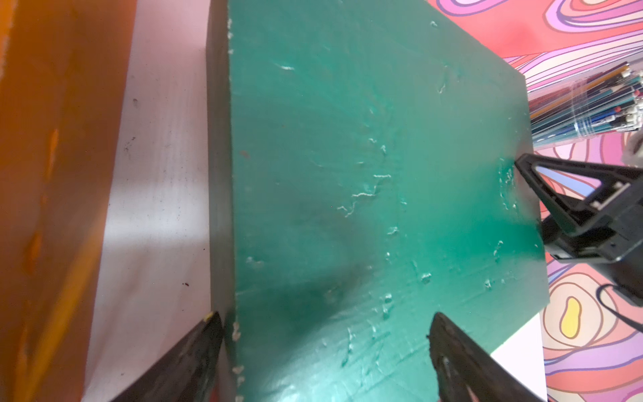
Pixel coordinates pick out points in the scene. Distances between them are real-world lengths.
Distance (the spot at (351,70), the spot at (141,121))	0.154m
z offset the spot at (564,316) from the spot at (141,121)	0.381m
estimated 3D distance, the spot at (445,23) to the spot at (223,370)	0.261m
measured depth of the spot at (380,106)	0.133m
